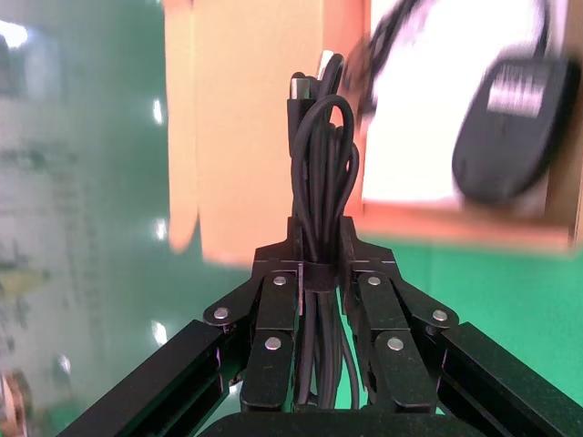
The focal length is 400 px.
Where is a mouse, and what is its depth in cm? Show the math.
Pixel: (508, 127)
Opposite edges: (485, 204), (542, 52)
Size in pixels = sqrt((542 - 485)**2 + (204 - 52)**2) = 162 px
Actual size ~ 9.5 cm
Depth = focal length * actual size / size in pixels = 400 * 9.5 / 162 = 23.5 cm
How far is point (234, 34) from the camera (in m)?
0.378
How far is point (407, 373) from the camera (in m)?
0.084
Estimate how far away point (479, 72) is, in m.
0.266
